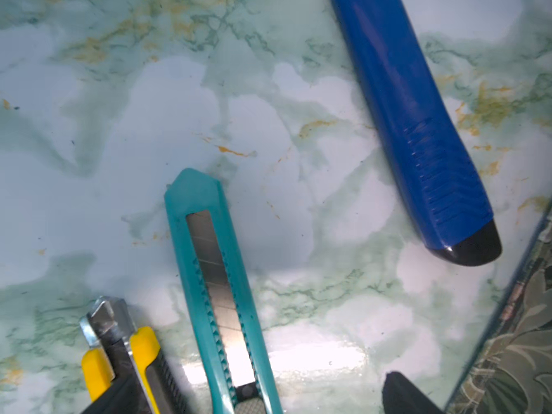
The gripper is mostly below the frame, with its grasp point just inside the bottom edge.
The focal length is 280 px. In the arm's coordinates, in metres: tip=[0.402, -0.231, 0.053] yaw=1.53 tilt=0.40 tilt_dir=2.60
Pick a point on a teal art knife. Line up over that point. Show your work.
Teal art knife: at (223, 324)
Going straight down, the gripper lands at: (244, 347)
Error right in the picture ≈ -0.008 m
Error up in the picture ≈ 0.010 m
Picture right, in the arm's axes = (cos(yaw), sin(yaw)) = (cos(1.53), sin(1.53)) = (0.041, 0.999)
Picture up, in the arm's axes = (-sin(yaw), cos(yaw)) = (-0.999, 0.041)
Move = error right * picture right + error up * picture up = -0.008 * (0.041, 0.999) + 0.010 * (-0.999, 0.041) = (-0.010, -0.008) m
New position = tip + move = (0.402, -0.231) + (-0.010, -0.008) = (0.392, -0.239) m
Length of the move = sqrt((-0.010)^2 + (-0.008)^2) = 0.013 m
Lined up to begin with (within 0.02 m)? 0.013 < 0.02, so yes
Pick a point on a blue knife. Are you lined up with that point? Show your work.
Blue knife: at (418, 140)
Going straight down, the gripper lands at: (244, 347)
Error right in the picture ≈ 0.078 m
Error up in the picture ≈ 0.083 m
Picture right, in the arm's axes = (cos(yaw), sin(yaw)) = (cos(1.53), sin(1.53)) = (0.041, 0.999)
Picture up, in the arm's axes = (-sin(yaw), cos(yaw)) = (-0.999, 0.041)
Move = error right * picture right + error up * picture up = 0.078 * (0.041, 0.999) + 0.083 * (-0.999, 0.041) = (-0.080, 0.081) m
New position = tip + move = (0.402, -0.231) + (-0.080, 0.081) = (0.322, -0.150) m
Length of the move = sqrt((-0.080)^2 + 0.081^2) = 0.114 m
Lined up (within 0.02 m)? 0.114 >= 0.02, so no
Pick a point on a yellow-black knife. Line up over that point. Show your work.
Yellow-black knife: at (147, 383)
Going straight down, the gripper lands at: (244, 347)
Error right in the picture ≈ -0.041 m
Error up in the picture ≈ -0.011 m
Picture right, in the arm's axes = (cos(yaw), sin(yaw)) = (cos(1.53), sin(1.53)) = (0.041, 0.999)
Picture up, in the arm's axes = (-sin(yaw), cos(yaw)) = (-0.999, 0.041)
Move = error right * picture right + error up * picture up = -0.041 * (0.041, 0.999) + (-0.011) * (-0.999, 0.041) = (0.009, -0.041) m
New position = tip + move = (0.402, -0.231) + (0.009, -0.041) = (0.411, -0.272) m
Length of the move = sqrt(0.009^2 + (-0.041)^2) = 0.042 m
Lined up to begin with (within 0.02 m)? 0.042 >= 0.02, so no
